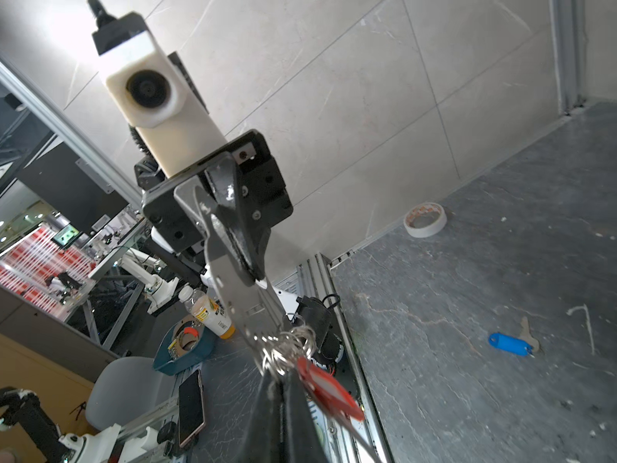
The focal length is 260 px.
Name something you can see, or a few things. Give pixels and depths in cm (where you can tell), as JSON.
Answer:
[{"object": "keyring", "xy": [280, 357]}, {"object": "silver key", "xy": [533, 343], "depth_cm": 40.7}]

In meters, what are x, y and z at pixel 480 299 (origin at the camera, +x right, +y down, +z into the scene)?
(0.297, 0.112, 0.486)

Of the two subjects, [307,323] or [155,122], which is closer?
[155,122]

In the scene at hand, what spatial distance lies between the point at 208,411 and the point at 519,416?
0.616m

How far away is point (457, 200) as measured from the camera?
0.673 m

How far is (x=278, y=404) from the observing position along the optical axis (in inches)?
2.93

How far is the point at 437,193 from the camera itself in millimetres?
798

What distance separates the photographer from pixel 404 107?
0.671 metres

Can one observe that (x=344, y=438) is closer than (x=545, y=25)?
Yes

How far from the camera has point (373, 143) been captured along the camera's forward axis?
0.698 m

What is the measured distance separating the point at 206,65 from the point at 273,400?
0.654 meters

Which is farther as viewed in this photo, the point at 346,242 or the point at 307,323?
the point at 346,242

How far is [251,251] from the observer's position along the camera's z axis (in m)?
0.140

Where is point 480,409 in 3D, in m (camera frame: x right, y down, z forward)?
(0.237, 0.232, 0.388)

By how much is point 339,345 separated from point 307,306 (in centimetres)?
12.2

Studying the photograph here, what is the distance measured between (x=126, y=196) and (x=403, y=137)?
2.402ft

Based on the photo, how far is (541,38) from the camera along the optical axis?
2.144 feet

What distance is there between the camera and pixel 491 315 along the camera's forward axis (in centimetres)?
46.1
